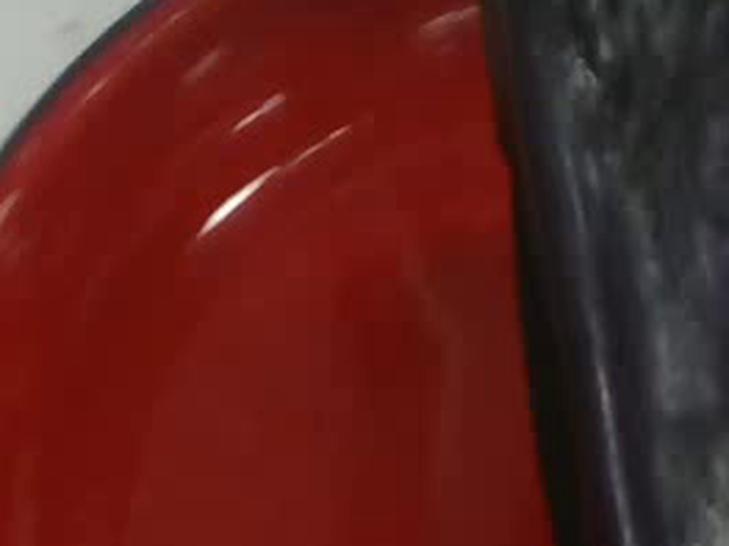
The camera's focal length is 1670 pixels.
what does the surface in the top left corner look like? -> it's a plain, pale grey surface.
Quick one: depth of the red plate at 195,494? Give it in centimeters. -> approximately 30.5 centimeters
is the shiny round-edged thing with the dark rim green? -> no, it's red, with a dark rim.
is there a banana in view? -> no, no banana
distance from camera to the spot at 674,358? Give it in centimeters. -> approximately 17.1 centimeters
I'd like to know the distance between the red plate at 195,494 and the spot at 674,358. Give it in centimeters. -> approximately 15.2 centimeters
